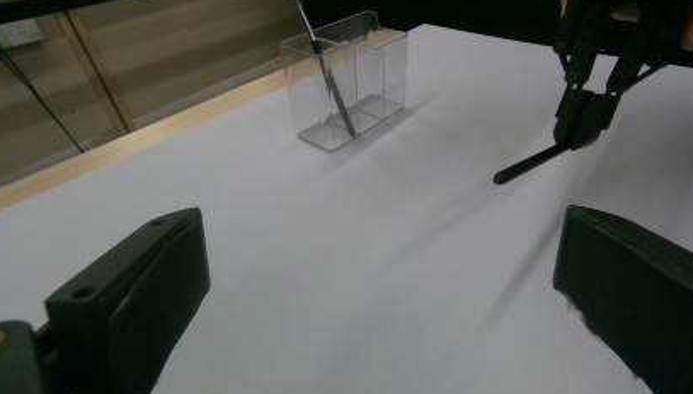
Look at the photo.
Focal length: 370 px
Please report the distance between the lens and the spot at [603, 63]. (in centimeters) -> Roughly 48.7 centimeters
Compute the depth of the spot at [612, 111] in camera coordinates. (in centimeters) -> Roughly 24.1 centimeters
Please tell me the depth of the spot at [205, 106] as seen from the camera. (in centimeters) -> Roughly 53.1 centimeters
